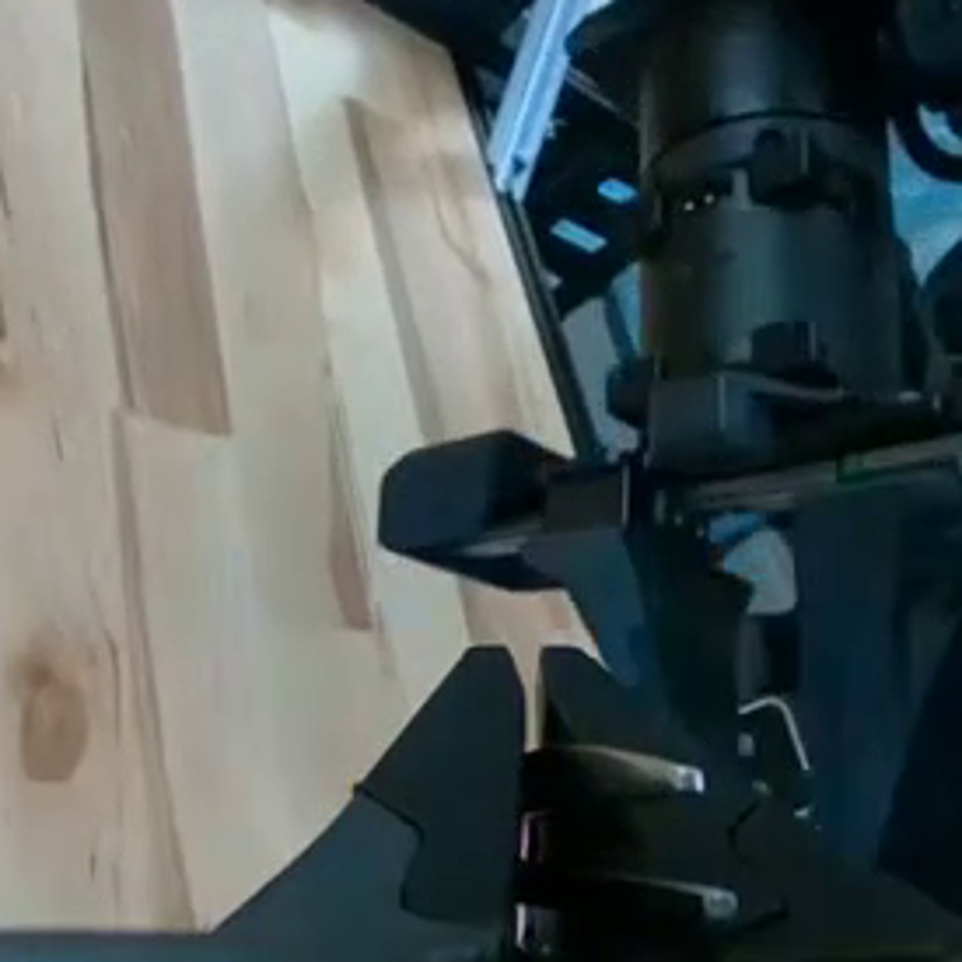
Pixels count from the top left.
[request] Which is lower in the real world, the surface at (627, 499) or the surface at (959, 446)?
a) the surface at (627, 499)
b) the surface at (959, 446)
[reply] a) the surface at (627, 499)
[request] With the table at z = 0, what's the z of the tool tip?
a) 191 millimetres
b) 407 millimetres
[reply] a) 191 millimetres
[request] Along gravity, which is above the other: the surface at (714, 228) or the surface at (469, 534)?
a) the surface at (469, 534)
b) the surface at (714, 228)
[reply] b) the surface at (714, 228)
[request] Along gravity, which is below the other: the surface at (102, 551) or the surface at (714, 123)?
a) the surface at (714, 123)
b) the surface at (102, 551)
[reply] b) the surface at (102, 551)
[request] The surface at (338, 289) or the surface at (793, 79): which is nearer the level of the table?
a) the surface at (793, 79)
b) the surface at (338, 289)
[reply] b) the surface at (338, 289)
